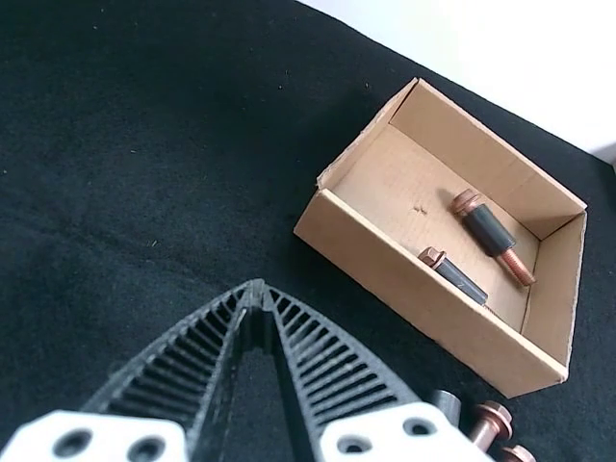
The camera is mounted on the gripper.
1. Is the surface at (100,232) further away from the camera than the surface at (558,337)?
Nope.
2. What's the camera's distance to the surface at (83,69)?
It's roughly 26.8 centimetres from the lens.
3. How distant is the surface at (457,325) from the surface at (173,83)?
The distance is about 23.1 centimetres.
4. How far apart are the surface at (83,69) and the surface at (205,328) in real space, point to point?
23.4 centimetres
